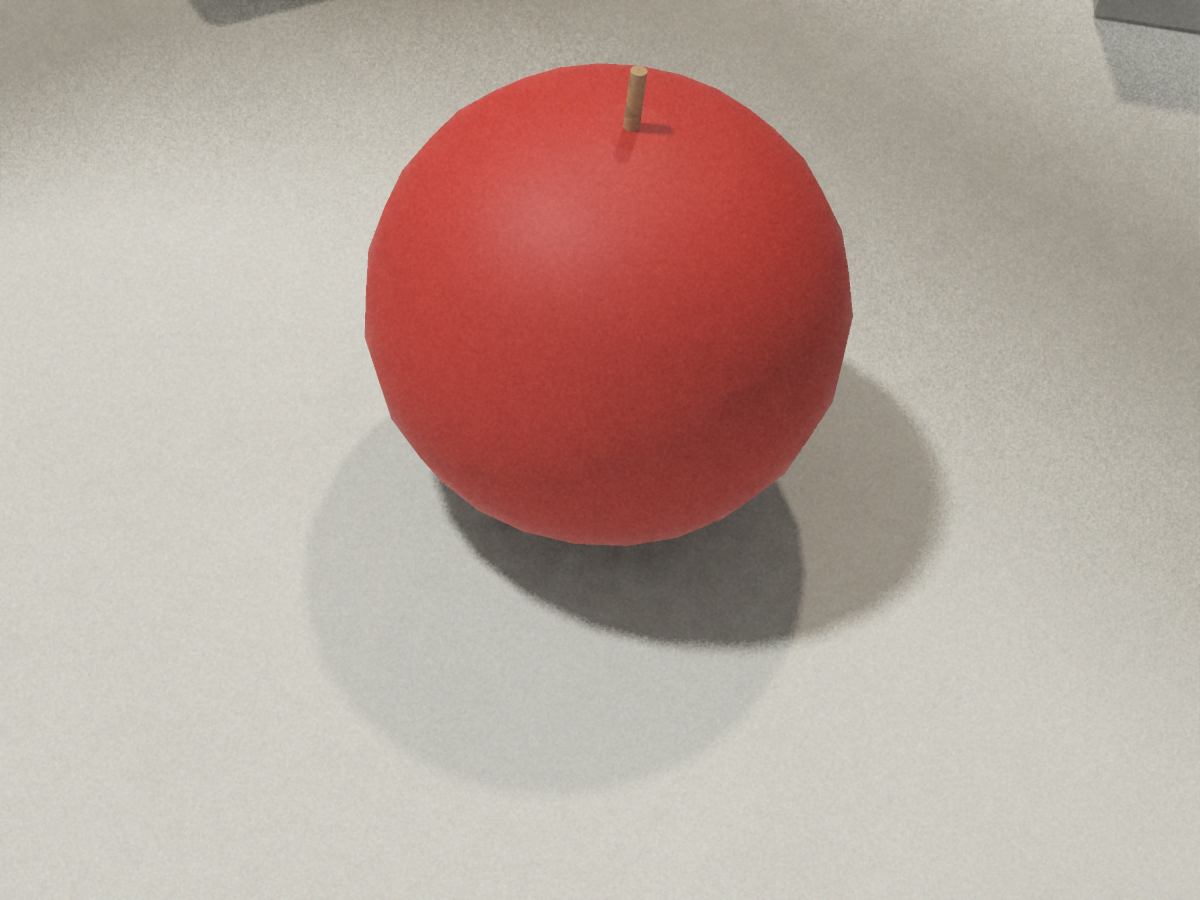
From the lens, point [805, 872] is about 0.33 m away.
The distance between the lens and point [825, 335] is 0.34 m.
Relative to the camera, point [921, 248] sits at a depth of 0.43 m.
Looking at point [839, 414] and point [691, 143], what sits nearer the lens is point [691, 143].
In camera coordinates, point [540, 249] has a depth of 0.32 m.
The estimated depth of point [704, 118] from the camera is 0.34 m.
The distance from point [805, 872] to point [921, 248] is 0.15 m.
